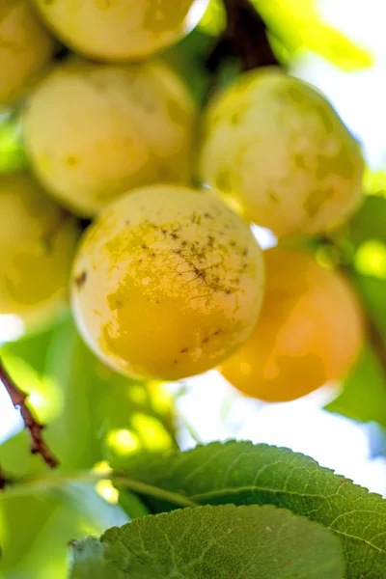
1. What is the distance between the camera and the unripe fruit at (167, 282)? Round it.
~6 inches
